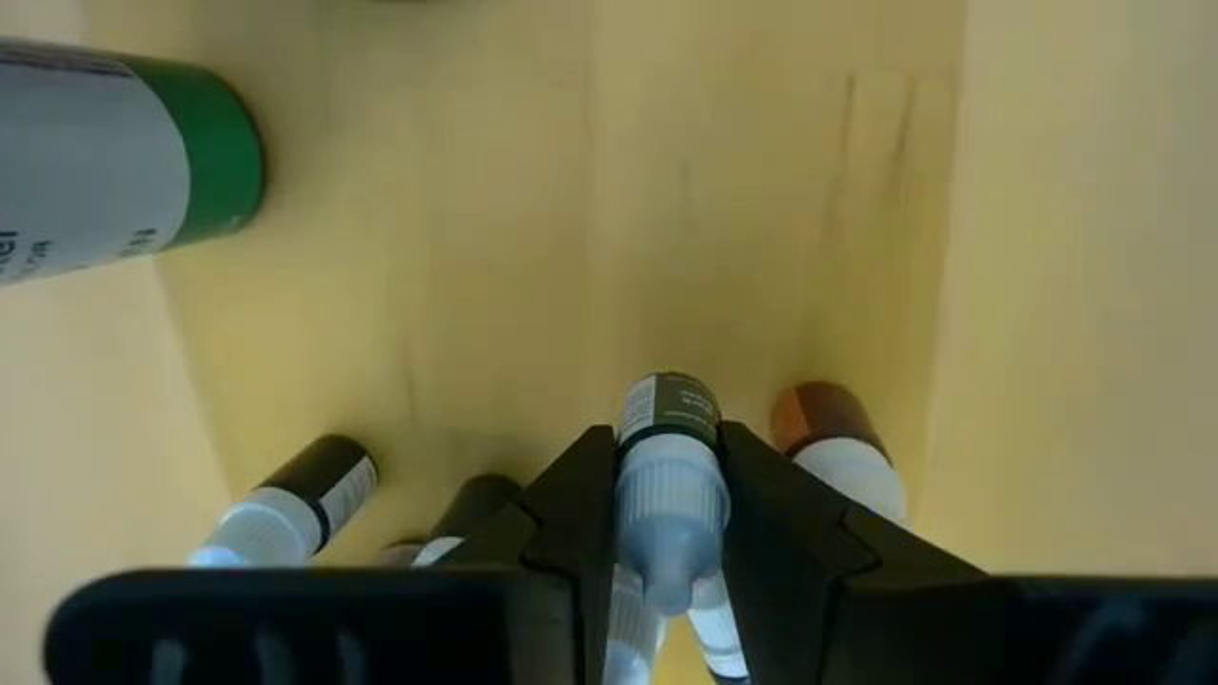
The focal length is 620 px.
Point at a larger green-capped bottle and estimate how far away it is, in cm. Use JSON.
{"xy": [132, 141], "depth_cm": 9.6}
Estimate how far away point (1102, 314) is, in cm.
11.1
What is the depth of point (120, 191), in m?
0.10
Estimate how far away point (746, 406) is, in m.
0.13
